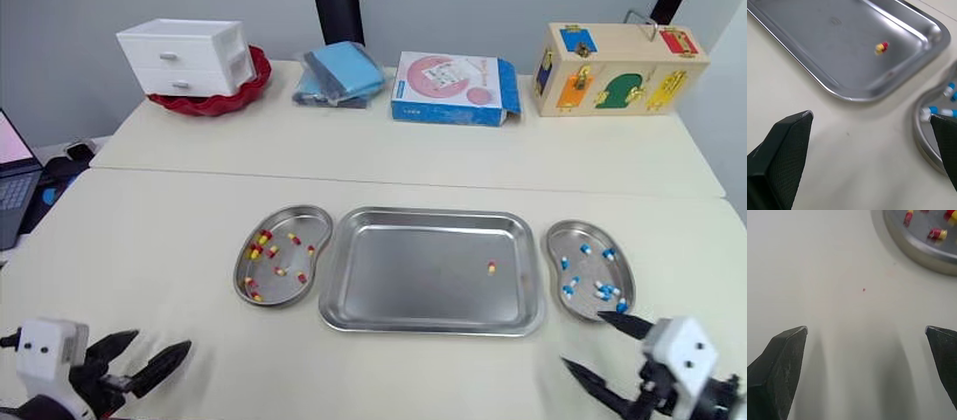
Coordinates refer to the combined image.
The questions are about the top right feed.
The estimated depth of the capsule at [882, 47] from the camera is 23.3 cm.
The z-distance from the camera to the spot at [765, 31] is 24.7 cm.
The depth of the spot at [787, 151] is 6.7 cm.
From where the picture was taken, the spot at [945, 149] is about 8.5 cm away.
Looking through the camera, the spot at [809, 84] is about 20.0 cm away.
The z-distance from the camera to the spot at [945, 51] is 24.5 cm.
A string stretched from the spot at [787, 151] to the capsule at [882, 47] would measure 20.3 cm.
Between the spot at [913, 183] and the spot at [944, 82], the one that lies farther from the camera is the spot at [944, 82].
